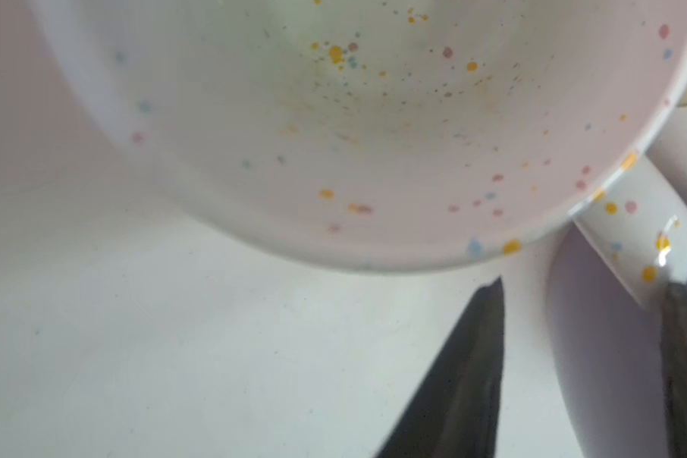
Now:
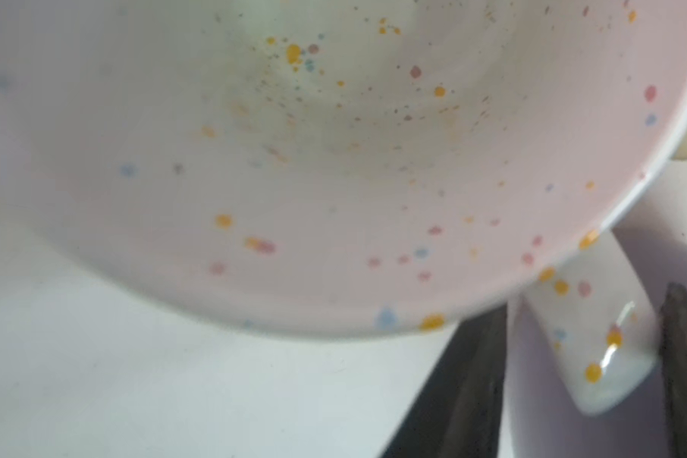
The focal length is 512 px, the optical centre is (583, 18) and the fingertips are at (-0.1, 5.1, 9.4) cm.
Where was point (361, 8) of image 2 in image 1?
[388, 3]
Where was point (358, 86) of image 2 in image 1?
[398, 73]
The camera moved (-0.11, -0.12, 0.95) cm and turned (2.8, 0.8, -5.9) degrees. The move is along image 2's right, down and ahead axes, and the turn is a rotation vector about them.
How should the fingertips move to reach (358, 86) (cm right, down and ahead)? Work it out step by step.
In image 1: (398, 73)
Lens distortion: small, but non-square pixels can throw off triangulation
Estimated depth: about 13.4 cm
Right of the camera = (x - centre x) * depth / focal length = (358 - 583) * 13.4 / 512 = -5.9 cm
Down from the camera = (y - centre y) * depth / focal length = (86 - 18) * 13.4 / 512 = 1.8 cm
Offset = (right, down, depth) - fingertips = (-5.9, 1.8, 13.4) - (-0.1, 5.1, 9.4) = (-5.8, -3.3, 4.0) cm
Would the fingertips close on that exact spot? no
